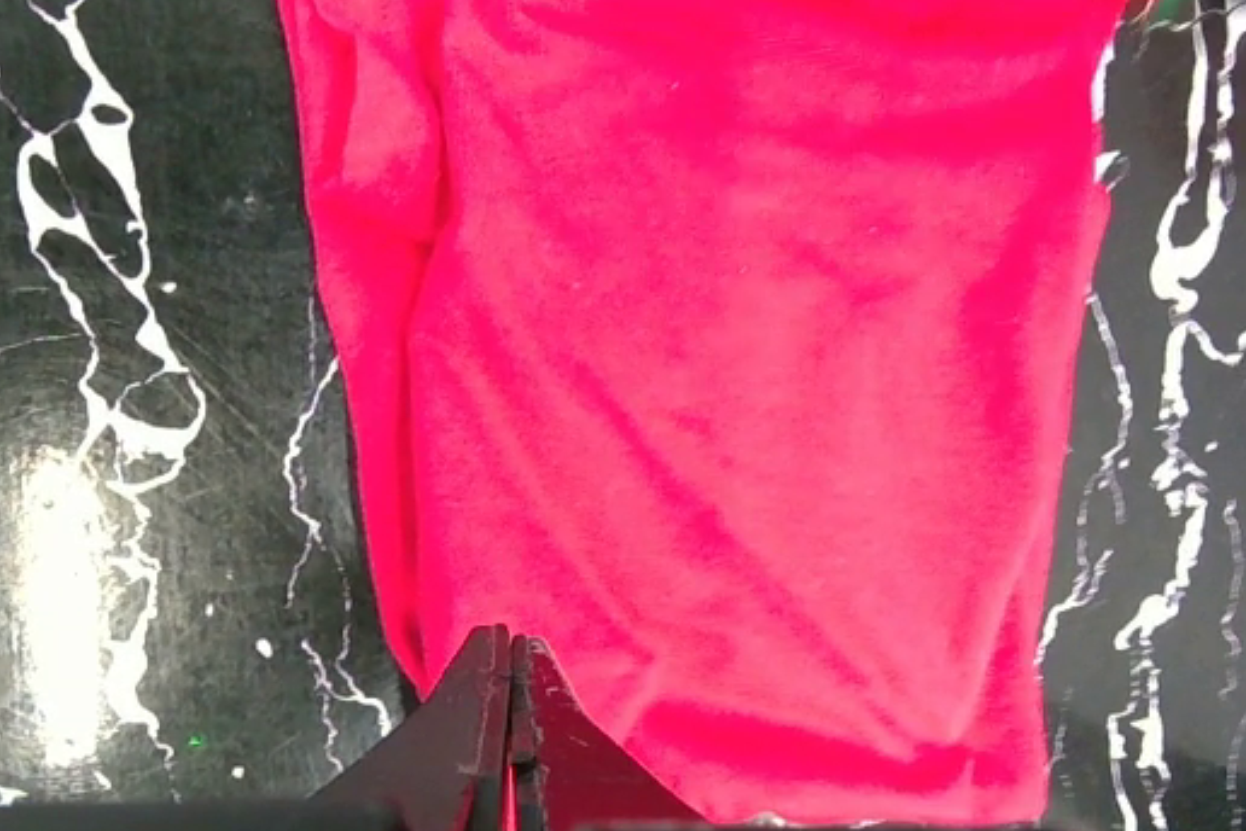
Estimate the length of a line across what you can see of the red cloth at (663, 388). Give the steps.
Real size ≈ 17.8 cm
Edge pixels: (348, 388), (1068, 388)
Apparent size = 1068 − 348 = 720 px
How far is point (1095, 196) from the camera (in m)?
0.230
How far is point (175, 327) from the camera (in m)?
0.208
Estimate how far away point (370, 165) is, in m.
0.198
